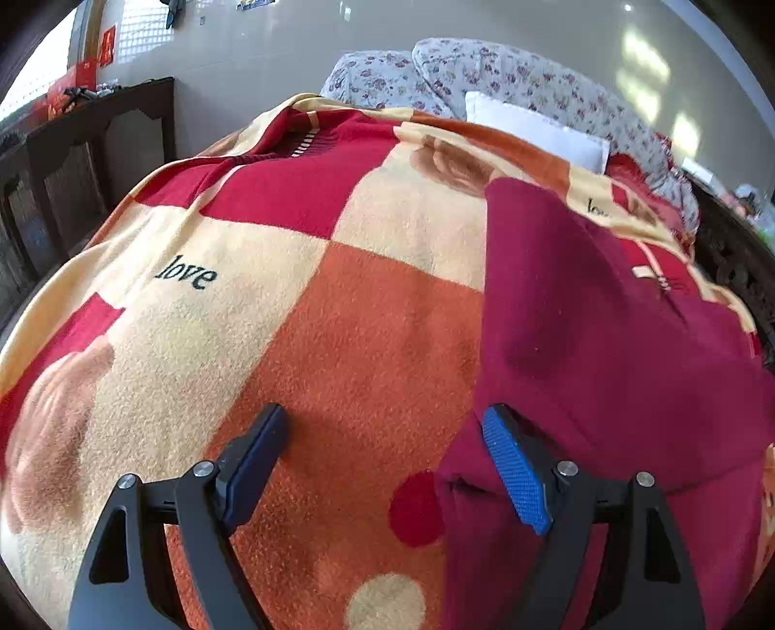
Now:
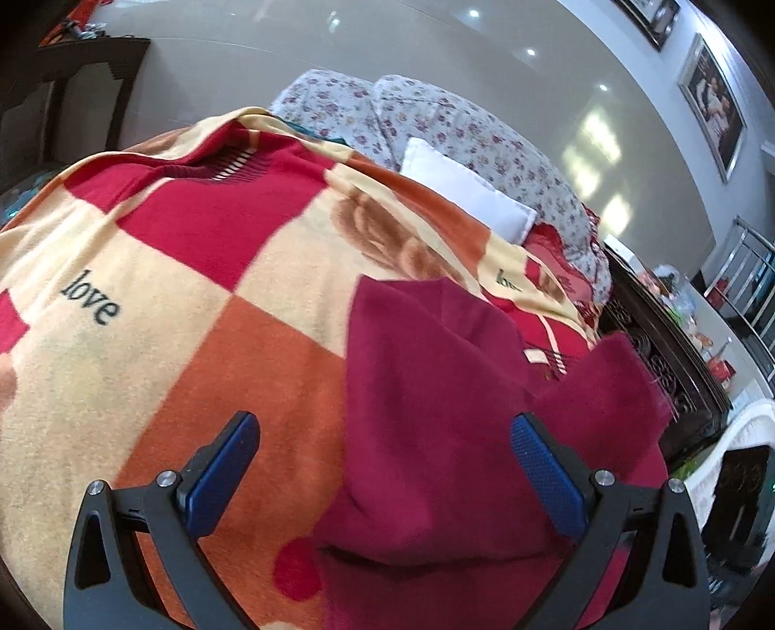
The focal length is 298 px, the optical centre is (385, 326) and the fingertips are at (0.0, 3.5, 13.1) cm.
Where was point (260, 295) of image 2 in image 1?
[357, 236]
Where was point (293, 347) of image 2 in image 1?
[399, 278]
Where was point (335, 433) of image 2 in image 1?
[455, 357]
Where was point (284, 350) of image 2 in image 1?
[390, 282]
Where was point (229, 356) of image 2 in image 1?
[334, 295]
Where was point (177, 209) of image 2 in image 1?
[256, 186]
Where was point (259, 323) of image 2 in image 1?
[361, 261]
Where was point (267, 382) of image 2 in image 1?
[377, 313]
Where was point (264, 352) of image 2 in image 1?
[370, 286]
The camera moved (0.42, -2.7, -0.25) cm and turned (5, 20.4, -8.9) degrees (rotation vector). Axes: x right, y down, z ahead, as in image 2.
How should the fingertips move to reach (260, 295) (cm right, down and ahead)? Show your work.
Match in image 1: (357, 236)
Lens distortion: small
With the camera's turn undone = (357, 236) rotated by (-5, -20.4, 8.9) degrees = (258, 245)
Parallax in y = 245 - 295 = -50 px
Pixels from centre = 245 - 326 = -81 px
Depth = (focal length * move down - pixels from centre * move ahead) / parallax = (298 * (-2.7) - (-81) * (-0.25)) / (-50) = (-804.6 - 20.25) / (-50) = -824.85 / (-50) = 16.5 cm
Right of the camera ≈ -7.4 cm
Down from the camera ≈ -1.8 cm
Offset = (right, down, depth) - fingertips = (-7.4, -1.8, 16.5) - (0.0, 3.5, 13.1) = (-7.4, -5.3, 3.4) cm
Between the fingers? no
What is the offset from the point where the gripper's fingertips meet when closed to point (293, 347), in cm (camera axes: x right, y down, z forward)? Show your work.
Match in image 1: (399, 278)
Lens distortion: small
With the camera's turn undone = (399, 278) rotated by (-5, -20.4, 8.9) degrees = (296, 297)
Parallax in y = 297 - 347 = -50 px
Pixels from centre = 297 - 326 = -29 px
Depth = (focal length * move down - pixels from centre * move ahead) / parallax = (298 * (-2.7) - (-29) * (-0.25)) / (-50) = (-804.6 - 7.25) / (-50) = -811.85 / (-50) = 16.2 cm
Right of the camera ≈ -5.2 cm
Down from the camera ≈ 1.2 cm
Offset = (right, down, depth) - fingertips = (-5.2, 1.2, 16.2) - (0.0, 3.5, 13.1) = (-5.2, -2.3, 3.1) cm
Between the fingers? no
